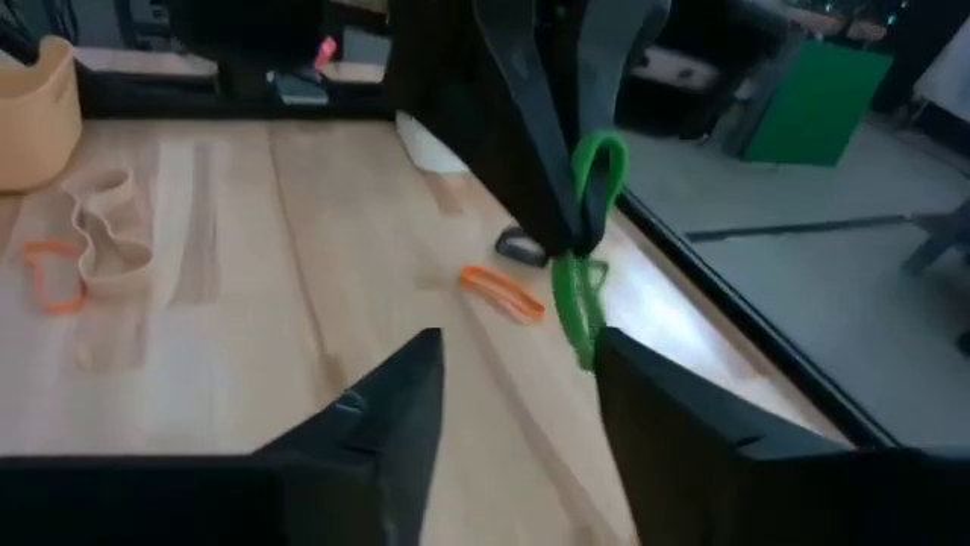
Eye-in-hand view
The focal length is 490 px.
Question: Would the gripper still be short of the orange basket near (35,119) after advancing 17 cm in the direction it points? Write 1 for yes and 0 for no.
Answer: 1

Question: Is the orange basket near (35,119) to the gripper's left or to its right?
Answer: left

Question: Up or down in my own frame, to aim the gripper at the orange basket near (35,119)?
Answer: up

